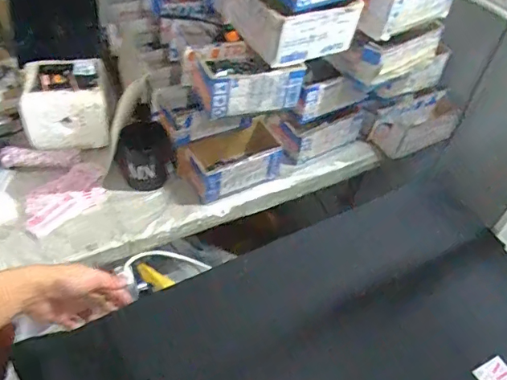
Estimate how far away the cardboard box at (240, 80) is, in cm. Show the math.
Edge pixels: (190, 82), (306, 71)
True size ~ 18.0 cm
Size in pixels = sqrt((306 - 190)**2 + (82 - 71)**2) = 117 px
Focal length ~ 470 px
Depth = focal length * true size / size in pixels = 470 * 18.0 / 117 = 72.3 cm
